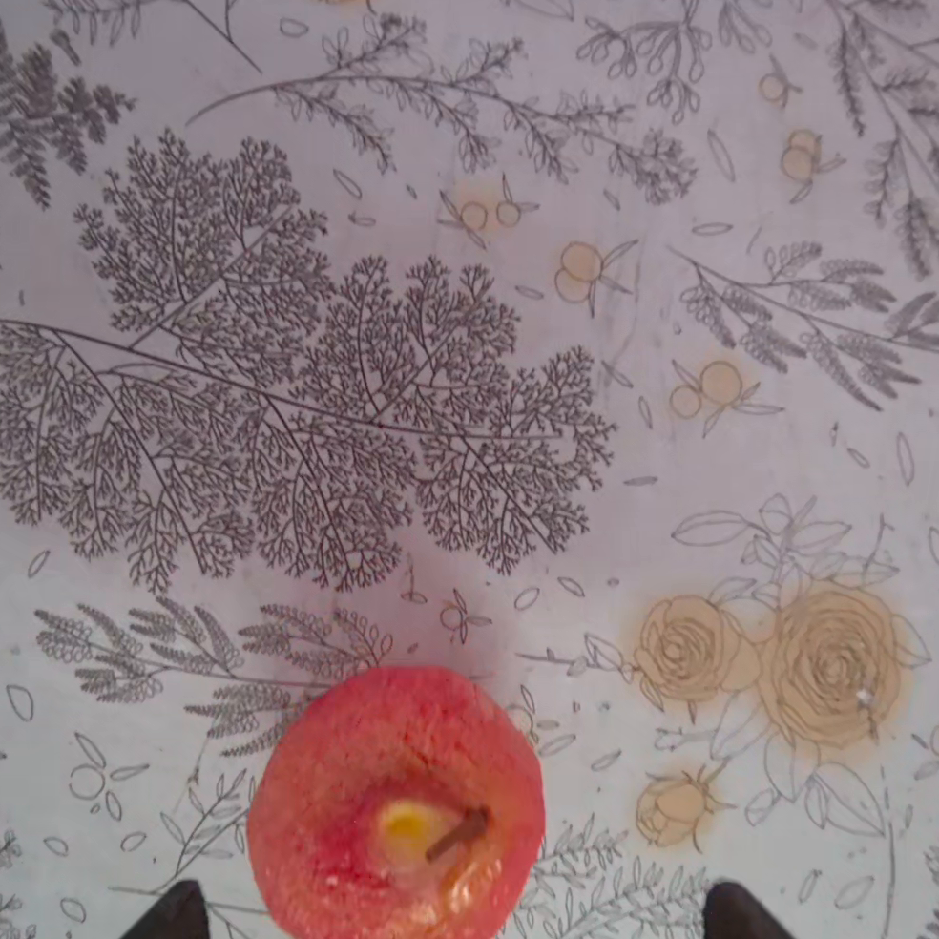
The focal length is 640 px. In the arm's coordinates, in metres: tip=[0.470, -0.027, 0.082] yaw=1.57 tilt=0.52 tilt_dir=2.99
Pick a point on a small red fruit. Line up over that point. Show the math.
Small red fruit: at (395, 826)
Where the gripper would land: (450, 853)
Error right in the picture ≈ -0.010 m
Error up in the picture ≈ 0.004 m
Picture right, in the arm's axes = (cos(yaw), sin(yaw)) = (cos(1.57), sin(1.57)) = (0.001, 1.000)
Picture up, in the arm's axes = (-sin(yaw), cos(yaw)) = (-1.000, 0.001)
Move = error right · picture right + error up · picture up = -0.010 · (0.001, 1.000) + 0.004 · (-1.000, 0.001) = (-0.004, -0.010) m
Target = tip + move = (0.470, -0.027) + (-0.004, -0.010) = (0.466, -0.037) m
Distance to move = √((-0.004)² + (-0.010)²) = 0.011 m
Lined up before moving (within 0.02 m)? 0.011 < 0.02, so yes
